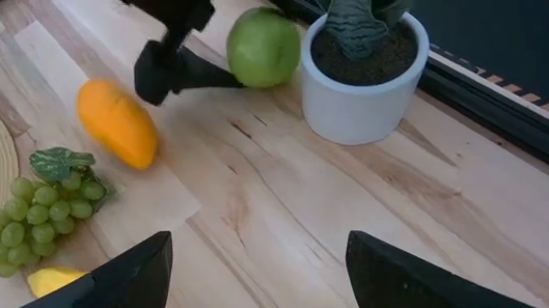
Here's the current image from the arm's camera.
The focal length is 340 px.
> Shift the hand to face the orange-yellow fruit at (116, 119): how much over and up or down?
left 11.6 cm, up 0.6 cm
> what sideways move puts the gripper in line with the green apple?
right 2.0 cm
